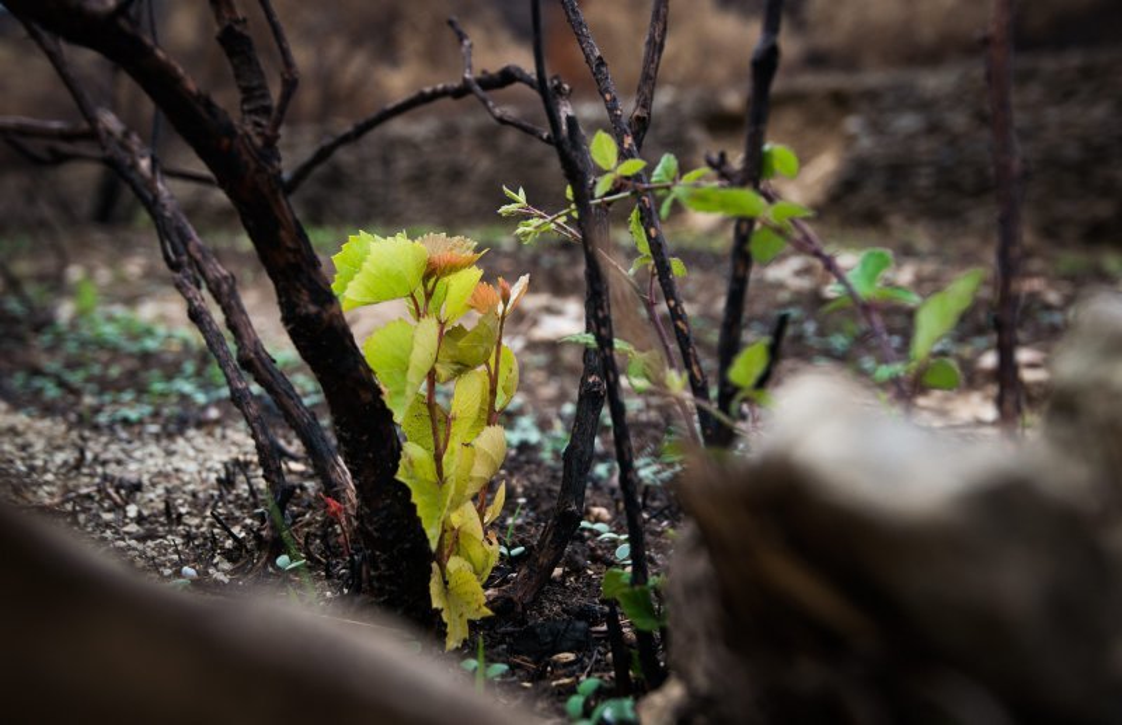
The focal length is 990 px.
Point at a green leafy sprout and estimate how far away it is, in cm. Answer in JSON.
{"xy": [417, 408], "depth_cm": 55.2}
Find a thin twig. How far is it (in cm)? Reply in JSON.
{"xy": [173, 250], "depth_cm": 72.6}
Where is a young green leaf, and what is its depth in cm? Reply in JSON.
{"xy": [424, 488], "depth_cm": 52.2}
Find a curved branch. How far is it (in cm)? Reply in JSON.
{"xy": [403, 108], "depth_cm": 64.5}
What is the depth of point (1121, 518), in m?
0.354
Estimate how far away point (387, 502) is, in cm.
53.8
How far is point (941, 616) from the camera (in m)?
0.339
